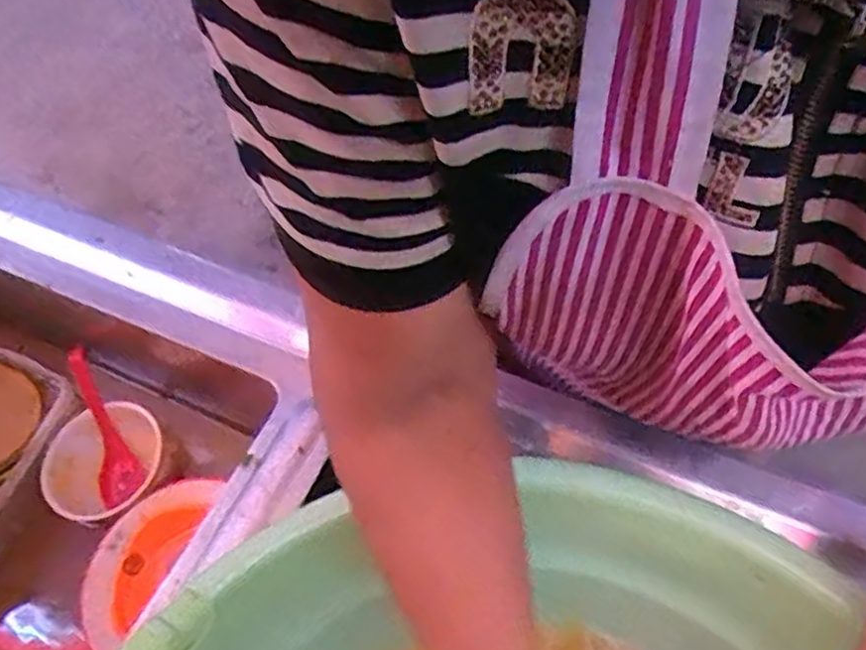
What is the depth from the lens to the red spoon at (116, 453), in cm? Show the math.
Opposite edges: (80, 345), (119, 506)
Actual size across the line of sight ~ 16.0 cm
Size in pixels = sqrt((119 - 80)**2 + (506 - 345)**2) = 166 px
Focal length ~ 690 px
Depth = focal length * actual size / size in pixels = 690 * 16.0 / 166 = 66.5 cm
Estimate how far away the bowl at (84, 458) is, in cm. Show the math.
Opposite edges: (41, 463), (162, 463)
Actual size across the line of sight ~ 11.6 cm
Size in pixels = 162 - 41 = 121 px
Depth = focal length * actual size / size in pixels = 690 * 11.6 / 121 = 66.1 cm
